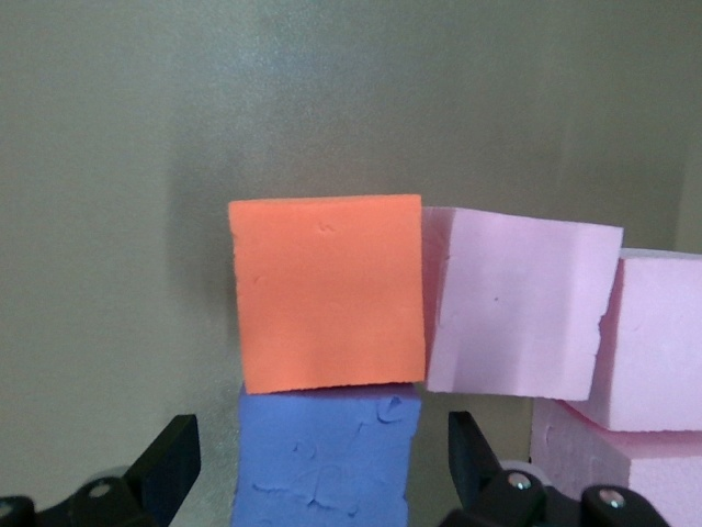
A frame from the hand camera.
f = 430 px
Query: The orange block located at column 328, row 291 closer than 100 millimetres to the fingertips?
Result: Yep.
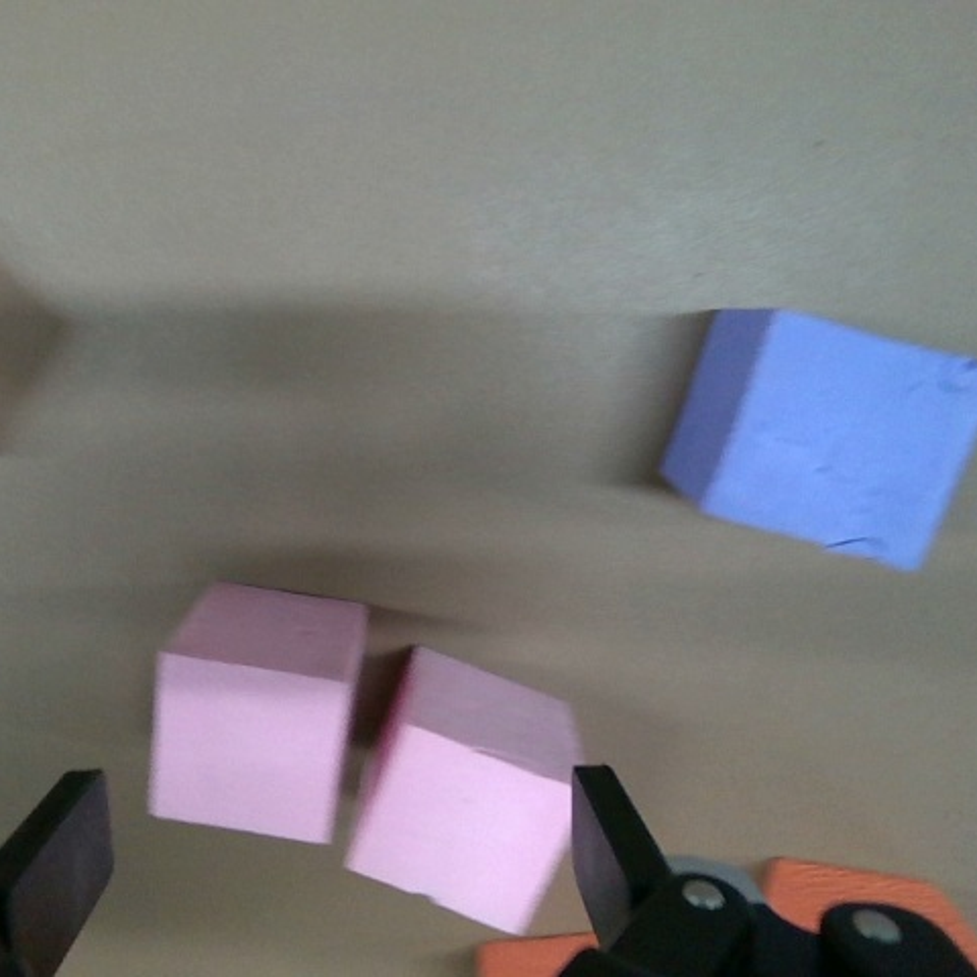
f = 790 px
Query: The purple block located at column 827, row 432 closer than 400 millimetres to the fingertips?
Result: Yep.
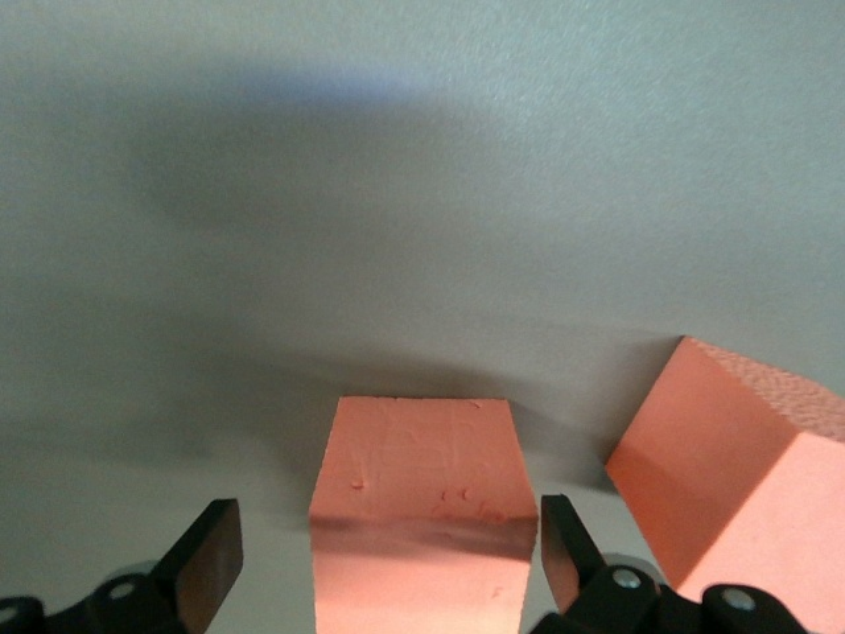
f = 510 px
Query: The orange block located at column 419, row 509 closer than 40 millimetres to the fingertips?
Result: Yep.
